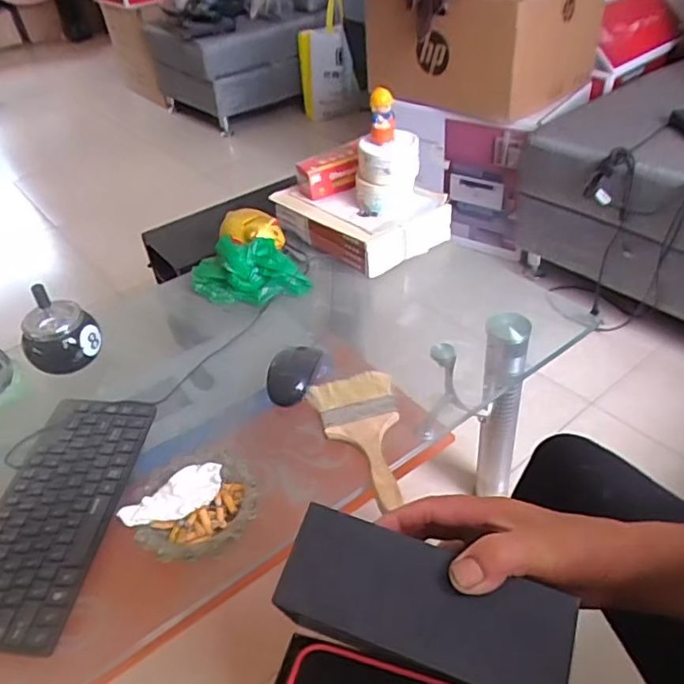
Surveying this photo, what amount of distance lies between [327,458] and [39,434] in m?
0.380

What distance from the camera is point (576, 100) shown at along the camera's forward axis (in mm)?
1504

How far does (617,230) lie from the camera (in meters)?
1.274

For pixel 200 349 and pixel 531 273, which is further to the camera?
pixel 531 273

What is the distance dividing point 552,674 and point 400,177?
769mm

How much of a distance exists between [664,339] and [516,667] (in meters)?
1.231

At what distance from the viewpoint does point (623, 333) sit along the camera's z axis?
1.365 metres

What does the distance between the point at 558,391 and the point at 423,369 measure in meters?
0.420

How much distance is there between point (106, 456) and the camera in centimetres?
67.9

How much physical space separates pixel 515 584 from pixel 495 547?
2.2 cm

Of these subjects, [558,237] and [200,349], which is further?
[558,237]

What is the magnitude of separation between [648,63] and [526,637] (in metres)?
1.895

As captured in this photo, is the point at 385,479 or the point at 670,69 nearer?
the point at 385,479

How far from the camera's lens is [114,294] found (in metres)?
1.799

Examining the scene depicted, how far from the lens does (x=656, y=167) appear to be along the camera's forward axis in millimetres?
1204

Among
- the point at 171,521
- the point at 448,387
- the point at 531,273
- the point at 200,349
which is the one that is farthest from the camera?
the point at 531,273

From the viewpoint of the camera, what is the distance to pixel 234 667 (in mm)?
858

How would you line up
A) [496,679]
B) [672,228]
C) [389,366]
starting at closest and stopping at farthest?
1. [496,679]
2. [389,366]
3. [672,228]

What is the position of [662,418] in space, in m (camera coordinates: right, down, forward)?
(0.675, 0.161, 1.218)

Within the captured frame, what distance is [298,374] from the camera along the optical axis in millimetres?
747

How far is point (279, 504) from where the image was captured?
2.732 feet

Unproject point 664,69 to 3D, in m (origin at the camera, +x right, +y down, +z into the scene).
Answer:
(0.923, -0.781, 1.655)

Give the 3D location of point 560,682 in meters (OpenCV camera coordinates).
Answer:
(0.107, 0.166, 0.283)
